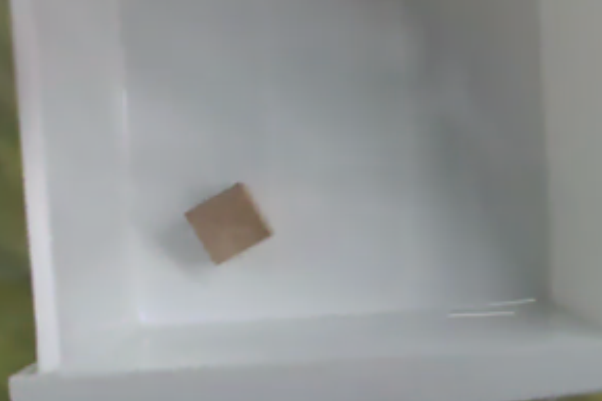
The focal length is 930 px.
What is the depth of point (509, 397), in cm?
23.1
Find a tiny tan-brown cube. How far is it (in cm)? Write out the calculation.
Position in the image: (227, 217)
Endpoints: (199, 240), (255, 208)
Size in pixels = √((255 - 199)² + (240 - 208)²) = 64 px
True size ≈ 2.1 cm
Depth = focal length × true size / size in pixels = 930 × 2.1 / 64 = 30.5 cm
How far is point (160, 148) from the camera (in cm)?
30.8
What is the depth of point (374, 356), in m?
0.21
